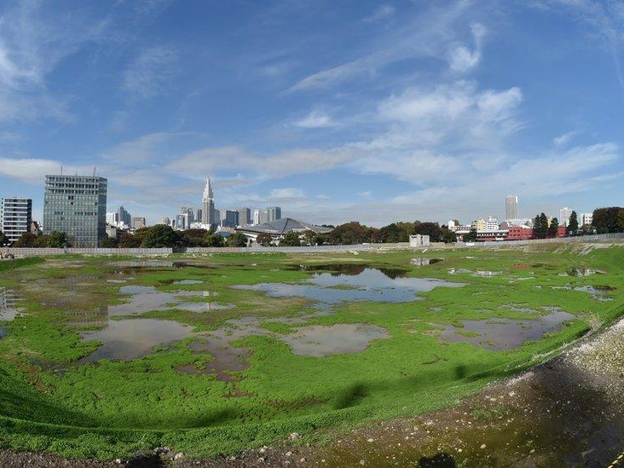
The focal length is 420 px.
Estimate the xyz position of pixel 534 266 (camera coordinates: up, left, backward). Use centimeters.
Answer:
(-465, -3131, -6255)

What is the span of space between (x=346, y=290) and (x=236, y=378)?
82.1ft

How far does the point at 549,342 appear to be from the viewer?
62.9 ft

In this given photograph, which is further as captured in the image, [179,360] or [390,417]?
[179,360]

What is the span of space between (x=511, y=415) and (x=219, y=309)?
20.6 meters

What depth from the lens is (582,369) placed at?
40.0 ft

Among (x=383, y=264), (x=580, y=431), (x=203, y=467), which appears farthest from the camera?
(x=383, y=264)

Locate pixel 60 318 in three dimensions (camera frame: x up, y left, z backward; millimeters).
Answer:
(-5089, 15141, -23570)

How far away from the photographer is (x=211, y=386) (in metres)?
13.6

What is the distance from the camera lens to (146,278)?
47165 millimetres

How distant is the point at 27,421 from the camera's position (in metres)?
8.40

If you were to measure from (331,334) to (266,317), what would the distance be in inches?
212

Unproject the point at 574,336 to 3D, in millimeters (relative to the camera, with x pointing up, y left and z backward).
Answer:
(-4118, -10412, -17830)

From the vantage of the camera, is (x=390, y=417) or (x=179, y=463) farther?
(x=390, y=417)

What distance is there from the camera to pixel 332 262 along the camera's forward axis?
3176 inches

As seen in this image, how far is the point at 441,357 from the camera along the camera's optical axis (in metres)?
17.4

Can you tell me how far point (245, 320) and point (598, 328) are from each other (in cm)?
1636

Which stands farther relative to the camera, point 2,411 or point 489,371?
point 489,371

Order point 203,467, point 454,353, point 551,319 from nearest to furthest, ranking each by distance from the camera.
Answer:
1. point 203,467
2. point 454,353
3. point 551,319

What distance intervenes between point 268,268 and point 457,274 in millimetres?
26563

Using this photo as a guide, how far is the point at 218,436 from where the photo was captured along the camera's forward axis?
28.1 ft

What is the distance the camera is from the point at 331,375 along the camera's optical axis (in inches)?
585

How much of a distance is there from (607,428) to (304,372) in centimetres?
872
